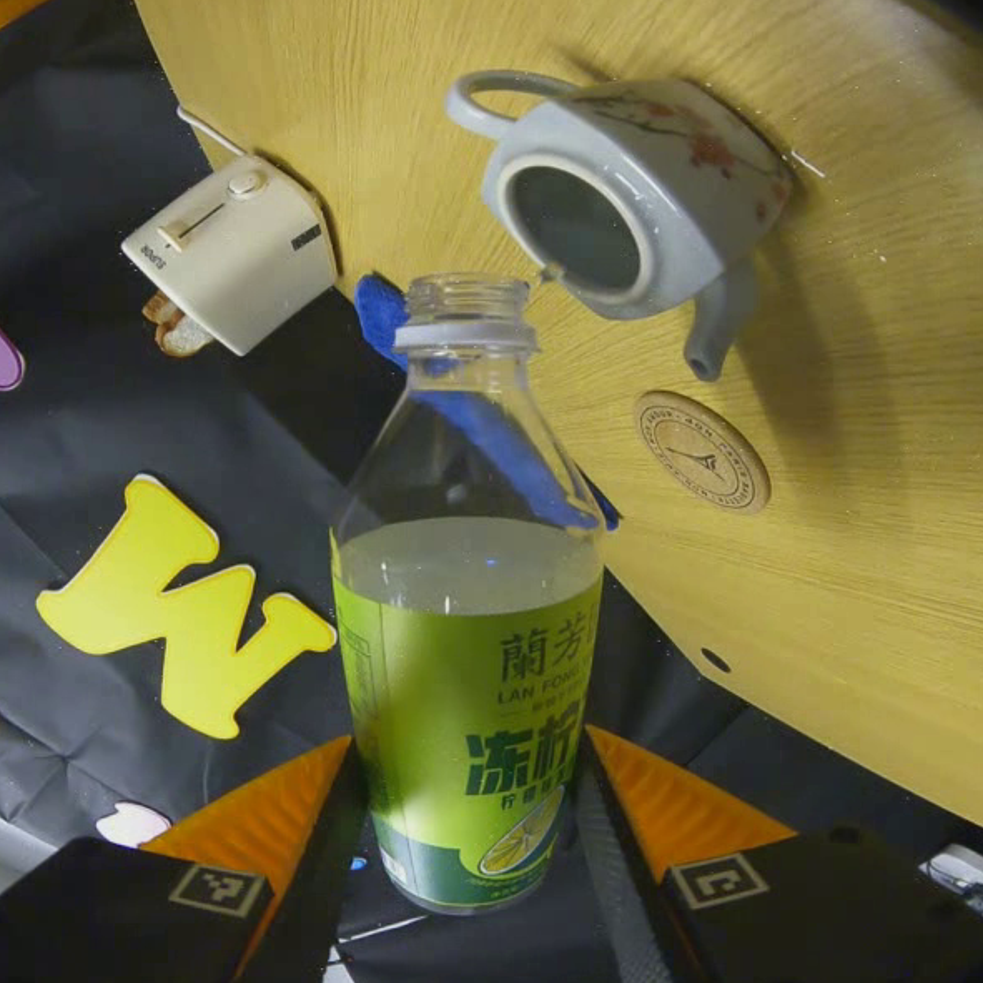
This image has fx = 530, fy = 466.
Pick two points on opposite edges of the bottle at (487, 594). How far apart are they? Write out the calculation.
Real size ~ 5.2 cm
Edge pixels: (335, 594), (601, 594)
Size in the image = 601 - 335 = 266 px
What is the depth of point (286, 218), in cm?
32.1
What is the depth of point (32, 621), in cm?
53.2
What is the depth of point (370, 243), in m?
0.380
